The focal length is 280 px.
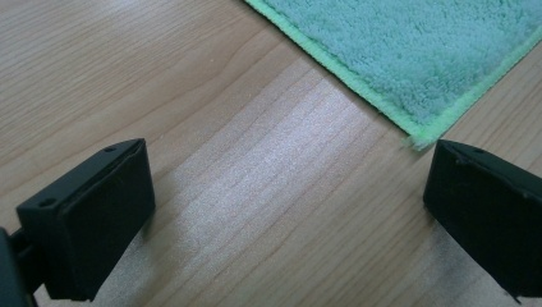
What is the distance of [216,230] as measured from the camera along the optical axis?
9.3 centimetres

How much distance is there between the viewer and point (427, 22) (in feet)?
0.425

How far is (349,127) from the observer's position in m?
0.108

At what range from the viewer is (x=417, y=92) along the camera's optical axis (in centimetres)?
11.5

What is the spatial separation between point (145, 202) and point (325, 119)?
0.070 m

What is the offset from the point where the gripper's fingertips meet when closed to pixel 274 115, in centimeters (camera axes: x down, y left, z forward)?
(-1.0, 0.4, 0.2)

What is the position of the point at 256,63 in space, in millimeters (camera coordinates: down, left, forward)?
(-39, 6, 120)

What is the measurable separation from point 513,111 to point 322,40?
83 millimetres

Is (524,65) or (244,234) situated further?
(524,65)

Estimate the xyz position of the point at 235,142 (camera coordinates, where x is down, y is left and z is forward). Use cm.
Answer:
(-0.4, 1.3, 10.5)

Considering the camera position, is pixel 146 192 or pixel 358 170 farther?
pixel 358 170

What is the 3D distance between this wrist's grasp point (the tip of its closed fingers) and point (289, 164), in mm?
10

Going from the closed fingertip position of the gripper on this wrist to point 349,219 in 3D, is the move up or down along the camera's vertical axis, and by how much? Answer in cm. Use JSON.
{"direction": "down", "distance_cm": 2.7}

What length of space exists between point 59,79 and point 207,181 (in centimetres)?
7.9

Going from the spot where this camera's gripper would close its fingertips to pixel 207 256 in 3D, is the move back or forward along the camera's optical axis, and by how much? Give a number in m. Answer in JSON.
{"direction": "back", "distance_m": 0.018}

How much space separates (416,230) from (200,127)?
8.6 centimetres

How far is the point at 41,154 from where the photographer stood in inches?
4.05

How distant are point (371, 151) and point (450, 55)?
2.46 inches

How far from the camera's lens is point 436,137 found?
0.107 m

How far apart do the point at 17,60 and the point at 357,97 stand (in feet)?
0.479

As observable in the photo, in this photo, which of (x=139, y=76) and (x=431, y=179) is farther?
(x=139, y=76)

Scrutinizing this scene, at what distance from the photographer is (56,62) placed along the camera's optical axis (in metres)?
0.119

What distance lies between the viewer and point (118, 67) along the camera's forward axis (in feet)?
0.388

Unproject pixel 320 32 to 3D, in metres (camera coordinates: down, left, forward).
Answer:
(-0.055, -0.022, 0.126)

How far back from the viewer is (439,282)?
8.8 centimetres
